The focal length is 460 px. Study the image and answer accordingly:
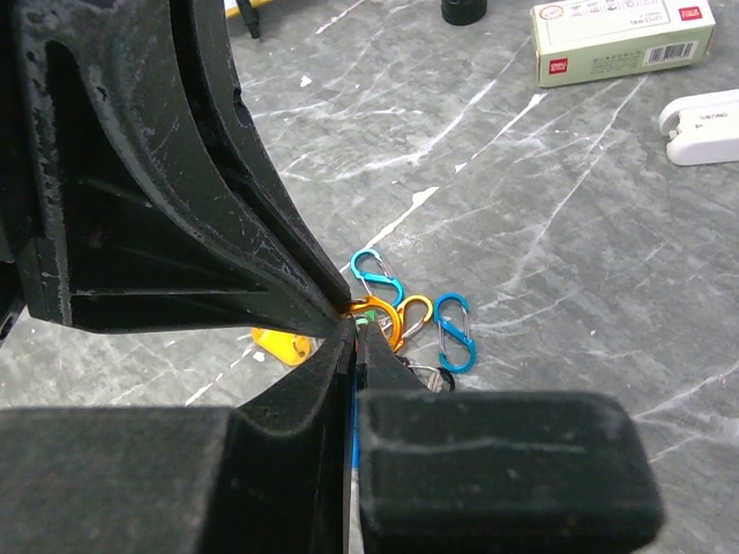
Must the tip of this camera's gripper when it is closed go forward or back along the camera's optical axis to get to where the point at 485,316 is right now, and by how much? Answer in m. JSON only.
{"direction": "forward", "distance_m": 0.140}

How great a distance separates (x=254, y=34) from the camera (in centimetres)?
45.5

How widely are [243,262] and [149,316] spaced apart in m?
0.043

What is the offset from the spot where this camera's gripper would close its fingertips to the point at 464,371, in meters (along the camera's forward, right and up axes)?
(0.127, 0.056, -0.042)

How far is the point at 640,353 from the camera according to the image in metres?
0.259

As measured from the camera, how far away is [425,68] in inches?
15.51

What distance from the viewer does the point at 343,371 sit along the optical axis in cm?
9.7

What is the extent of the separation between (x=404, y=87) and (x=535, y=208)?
0.163 meters

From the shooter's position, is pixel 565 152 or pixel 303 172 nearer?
pixel 565 152

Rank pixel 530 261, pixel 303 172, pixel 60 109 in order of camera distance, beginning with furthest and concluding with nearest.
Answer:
1. pixel 303 172
2. pixel 530 261
3. pixel 60 109

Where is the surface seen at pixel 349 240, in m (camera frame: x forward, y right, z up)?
(0.337, -0.021, 0.025)

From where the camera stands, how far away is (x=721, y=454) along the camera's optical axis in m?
0.231

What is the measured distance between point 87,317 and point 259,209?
59mm

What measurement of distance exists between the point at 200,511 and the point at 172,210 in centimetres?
7.7

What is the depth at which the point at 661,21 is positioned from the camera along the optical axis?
0.313 m

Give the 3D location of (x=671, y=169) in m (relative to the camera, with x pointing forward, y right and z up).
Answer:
(0.303, 0.198, 0.071)

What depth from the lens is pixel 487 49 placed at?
1.271 ft

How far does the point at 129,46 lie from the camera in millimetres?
73

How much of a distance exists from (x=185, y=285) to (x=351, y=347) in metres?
0.055

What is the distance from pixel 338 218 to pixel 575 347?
0.616 feet

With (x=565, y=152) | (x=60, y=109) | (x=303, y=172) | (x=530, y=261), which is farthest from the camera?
(x=303, y=172)

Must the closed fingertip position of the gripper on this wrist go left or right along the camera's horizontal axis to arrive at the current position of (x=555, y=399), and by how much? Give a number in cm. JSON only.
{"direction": "right", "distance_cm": 1.7}

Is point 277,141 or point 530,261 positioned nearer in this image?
point 530,261

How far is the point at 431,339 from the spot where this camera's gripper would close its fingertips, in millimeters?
148

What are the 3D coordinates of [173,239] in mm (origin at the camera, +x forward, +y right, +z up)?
(123, -55, 9)

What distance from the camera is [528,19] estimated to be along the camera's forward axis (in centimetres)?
39.2

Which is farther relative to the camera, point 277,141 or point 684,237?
point 277,141
